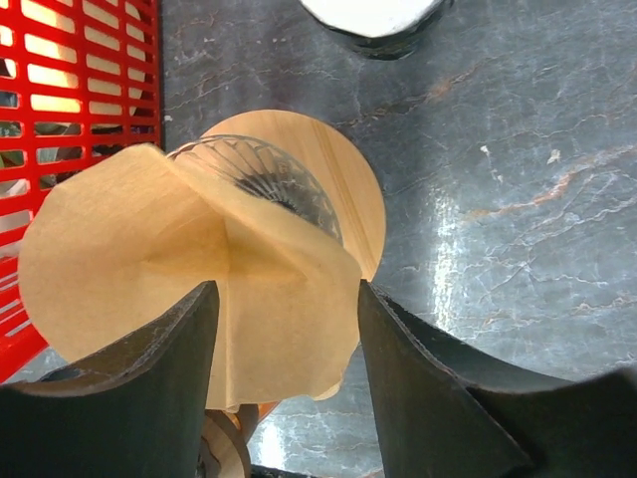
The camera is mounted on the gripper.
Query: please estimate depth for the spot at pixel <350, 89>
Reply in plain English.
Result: The spot at pixel <350, 89> sits 33.9 cm from the camera.
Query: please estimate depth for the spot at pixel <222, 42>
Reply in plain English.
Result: The spot at pixel <222, 42> sits 35.1 cm from the camera.
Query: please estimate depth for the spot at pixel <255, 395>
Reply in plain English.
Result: The spot at pixel <255, 395> sits 15.6 cm from the camera.
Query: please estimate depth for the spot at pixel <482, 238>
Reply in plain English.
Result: The spot at pixel <482, 238> sits 34.4 cm from the camera.
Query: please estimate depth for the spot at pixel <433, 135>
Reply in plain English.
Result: The spot at pixel <433, 135> sits 33.4 cm from the camera.
